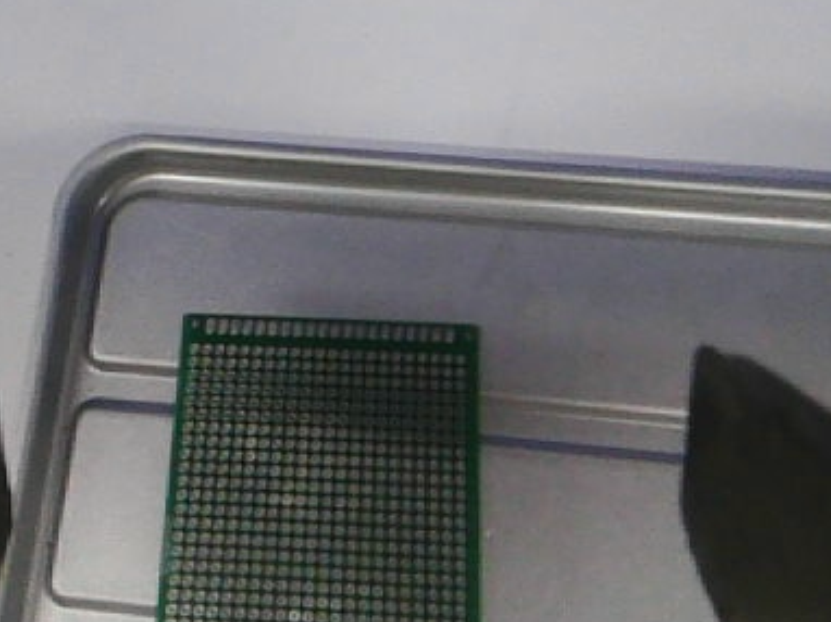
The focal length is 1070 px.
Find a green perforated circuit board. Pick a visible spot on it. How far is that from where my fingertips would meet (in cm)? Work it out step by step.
Where the fingertips would meet: at (351, 449), depth ≈ 11.7 cm
Green perforated circuit board: at (323, 496), depth ≈ 20.7 cm
Ahead = object depth - fingertip depth = 20.7 - 11.7 = 9.0 cm
Right of the fingertips ≈ -0.3 cm
Down from the fingertips ≈ 3.4 cm
Straight-line distance = √(ahead² + right² + down²) = √(9.0² + (-0.3)² + 3.4²) = 9.6 cm
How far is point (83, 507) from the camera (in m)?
0.21
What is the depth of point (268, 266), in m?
0.22
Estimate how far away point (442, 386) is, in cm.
21.2
